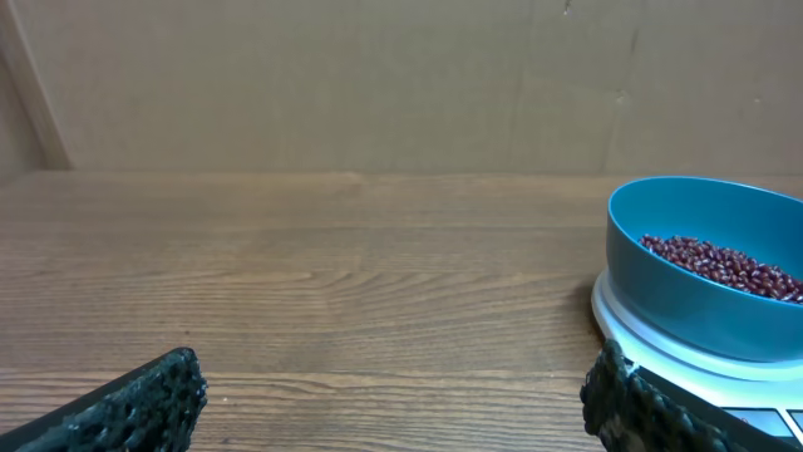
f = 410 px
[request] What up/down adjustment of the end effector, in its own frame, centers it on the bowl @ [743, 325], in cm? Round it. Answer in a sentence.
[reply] The up/down move of the end effector in its own frame that lines it up with the bowl @ [743, 325] is 8 cm down.
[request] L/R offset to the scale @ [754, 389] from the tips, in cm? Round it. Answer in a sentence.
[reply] The lateral shift required before the jaws line up with the scale @ [754, 389] is 23 cm to the right.
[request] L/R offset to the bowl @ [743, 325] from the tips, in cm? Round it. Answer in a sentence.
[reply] The lateral shift required before the jaws line up with the bowl @ [743, 325] is 19 cm to the right.
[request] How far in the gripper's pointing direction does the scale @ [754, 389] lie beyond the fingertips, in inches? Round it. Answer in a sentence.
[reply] Ignoring sideways offset, the scale @ [754, 389] is ahead of the fingertips along the approach axis by 5 in.
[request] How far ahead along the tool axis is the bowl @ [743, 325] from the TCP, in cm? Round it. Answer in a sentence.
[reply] Counting only the direction the gripper points, the bowl @ [743, 325] is ahead of the jaw tips by 11 cm.
